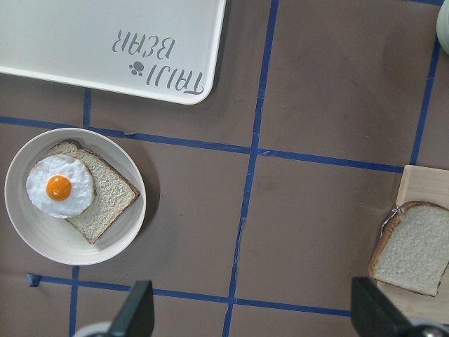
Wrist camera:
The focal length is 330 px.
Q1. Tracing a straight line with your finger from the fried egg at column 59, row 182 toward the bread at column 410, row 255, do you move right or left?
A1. Right

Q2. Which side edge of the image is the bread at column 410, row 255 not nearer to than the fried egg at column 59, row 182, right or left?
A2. Left

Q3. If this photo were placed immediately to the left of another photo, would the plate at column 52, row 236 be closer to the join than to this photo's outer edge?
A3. No

